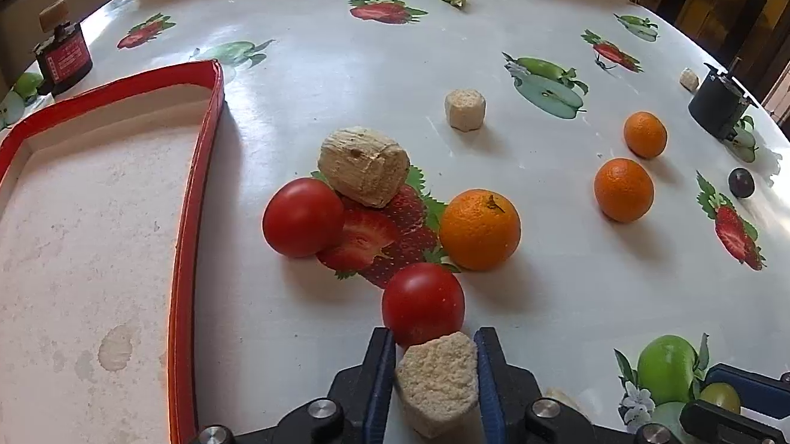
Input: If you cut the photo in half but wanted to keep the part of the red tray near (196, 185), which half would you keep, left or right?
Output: left
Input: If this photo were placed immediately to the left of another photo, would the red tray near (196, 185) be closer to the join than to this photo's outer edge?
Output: no
